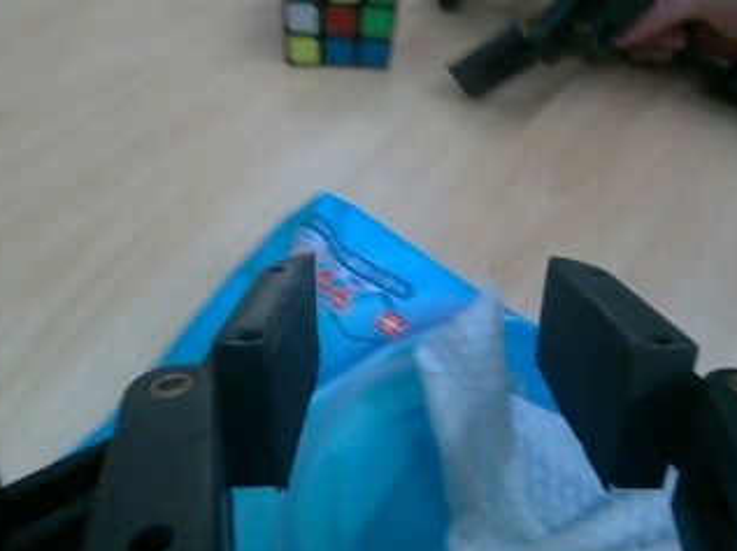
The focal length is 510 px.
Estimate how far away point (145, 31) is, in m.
0.273
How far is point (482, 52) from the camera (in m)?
0.250
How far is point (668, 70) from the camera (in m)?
0.305
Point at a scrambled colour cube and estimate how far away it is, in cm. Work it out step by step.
Location: (338, 29)
Edges: (287, 33), (391, 33)
Size in the image = 391 - 287 = 104 px
Real size ~ 5.3 cm
Depth = focal length * real size / size in the image = 510 * 5.3 / 104 = 26.0 cm
